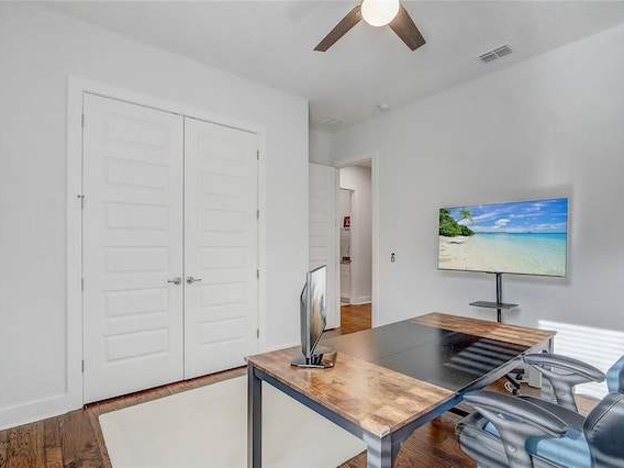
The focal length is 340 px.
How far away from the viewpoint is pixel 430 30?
2.68 meters

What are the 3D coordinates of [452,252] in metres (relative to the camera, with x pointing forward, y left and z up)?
(3.43, -1.42, -0.18)

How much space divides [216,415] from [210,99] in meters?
2.78

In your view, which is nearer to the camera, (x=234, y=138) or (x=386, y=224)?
(x=234, y=138)

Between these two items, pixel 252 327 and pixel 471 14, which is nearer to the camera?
pixel 471 14

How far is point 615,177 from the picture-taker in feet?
8.61

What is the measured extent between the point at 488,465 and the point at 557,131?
2.86 metres

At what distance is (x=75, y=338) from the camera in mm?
2623

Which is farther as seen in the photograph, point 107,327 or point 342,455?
point 107,327

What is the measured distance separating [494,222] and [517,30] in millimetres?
1561

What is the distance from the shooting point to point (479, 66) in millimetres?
3251

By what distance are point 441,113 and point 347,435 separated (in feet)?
11.0

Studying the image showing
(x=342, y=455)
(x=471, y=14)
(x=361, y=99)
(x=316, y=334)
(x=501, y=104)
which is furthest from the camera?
(x=361, y=99)

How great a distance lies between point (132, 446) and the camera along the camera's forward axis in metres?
2.13

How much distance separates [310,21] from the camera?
8.56 feet

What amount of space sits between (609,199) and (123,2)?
3932mm

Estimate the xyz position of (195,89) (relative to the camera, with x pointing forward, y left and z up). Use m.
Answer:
(3.26, 1.10, 1.36)

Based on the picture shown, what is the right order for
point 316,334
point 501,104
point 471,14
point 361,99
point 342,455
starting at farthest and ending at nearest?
1. point 361,99
2. point 501,104
3. point 471,14
4. point 342,455
5. point 316,334

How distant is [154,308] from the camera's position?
2997 millimetres

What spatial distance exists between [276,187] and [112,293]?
1.88m

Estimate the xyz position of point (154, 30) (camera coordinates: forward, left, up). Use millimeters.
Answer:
(2778, 1263, 1637)

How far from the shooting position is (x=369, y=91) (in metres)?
3.83

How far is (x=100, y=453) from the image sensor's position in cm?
206
